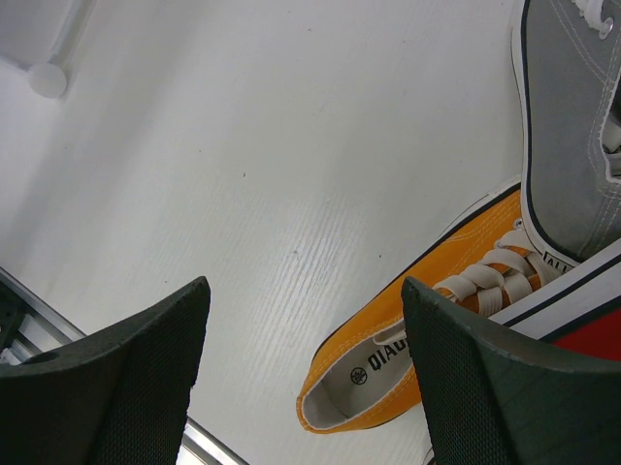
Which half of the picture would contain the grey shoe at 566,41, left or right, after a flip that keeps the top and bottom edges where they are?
left

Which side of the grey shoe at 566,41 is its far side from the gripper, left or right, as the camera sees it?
right

